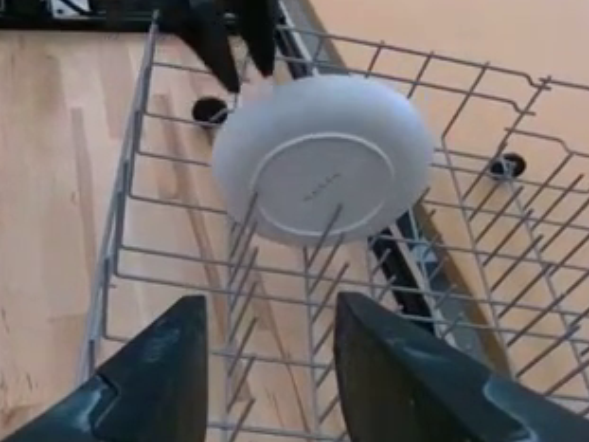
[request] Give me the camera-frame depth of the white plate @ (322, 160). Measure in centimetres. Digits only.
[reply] 51.2
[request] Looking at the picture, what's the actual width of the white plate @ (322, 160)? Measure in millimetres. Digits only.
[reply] 189
